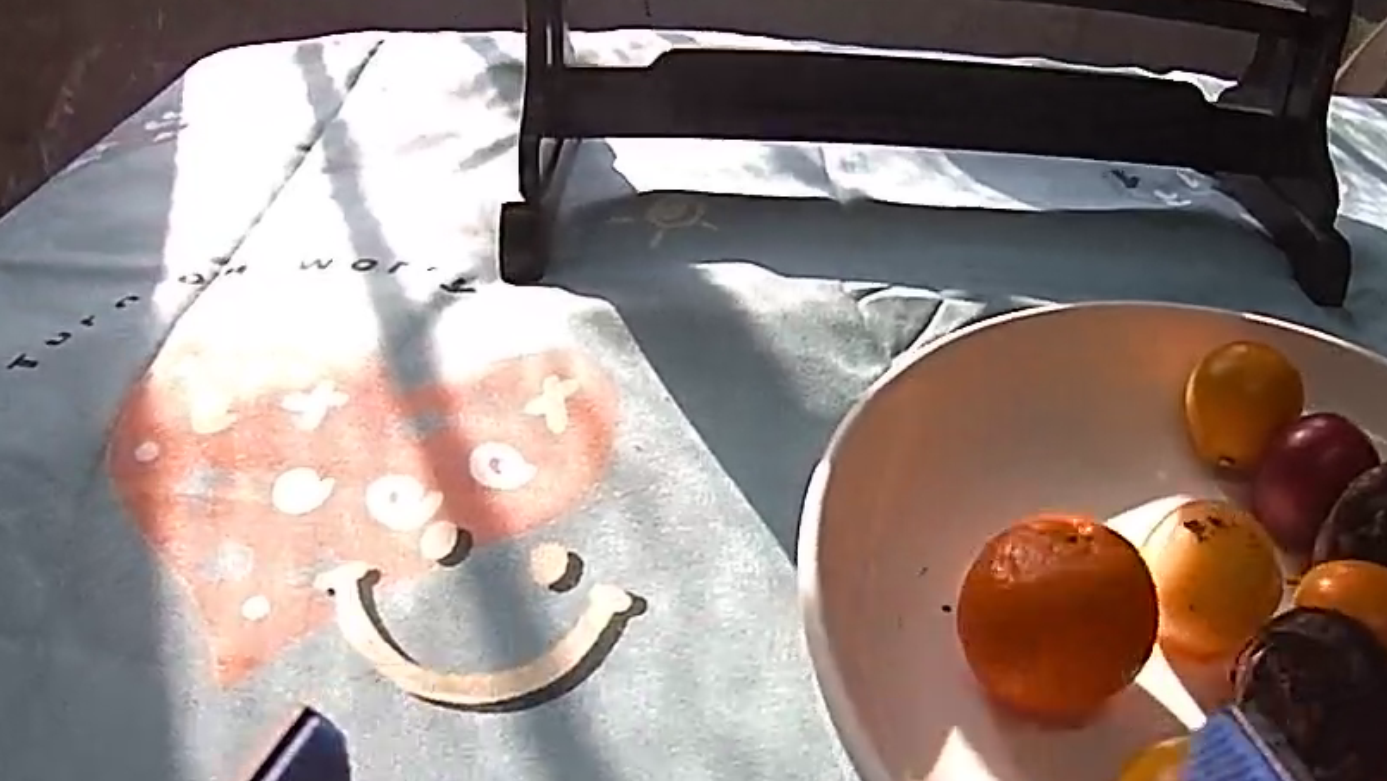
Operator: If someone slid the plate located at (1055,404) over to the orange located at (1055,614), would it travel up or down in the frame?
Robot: Down
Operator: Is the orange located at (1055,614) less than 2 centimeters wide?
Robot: No
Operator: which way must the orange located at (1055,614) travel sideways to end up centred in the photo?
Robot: Left
